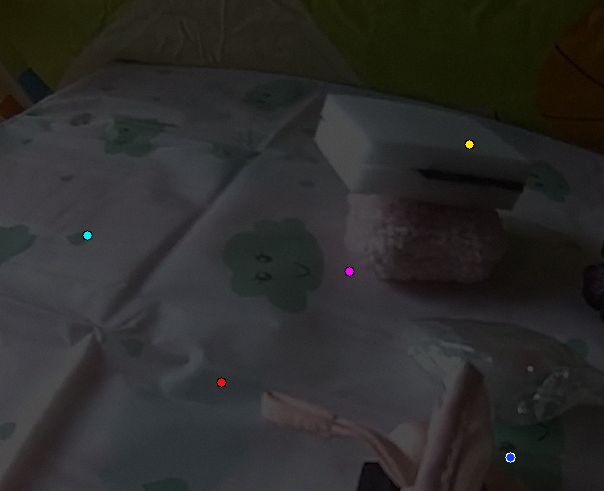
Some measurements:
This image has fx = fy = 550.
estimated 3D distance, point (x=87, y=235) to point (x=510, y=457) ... 21 cm
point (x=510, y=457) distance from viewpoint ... 16 cm
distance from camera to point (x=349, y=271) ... 24 cm
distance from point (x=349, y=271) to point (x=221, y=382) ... 8 cm
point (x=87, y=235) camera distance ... 25 cm
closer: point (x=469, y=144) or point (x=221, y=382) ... Point (x=221, y=382)
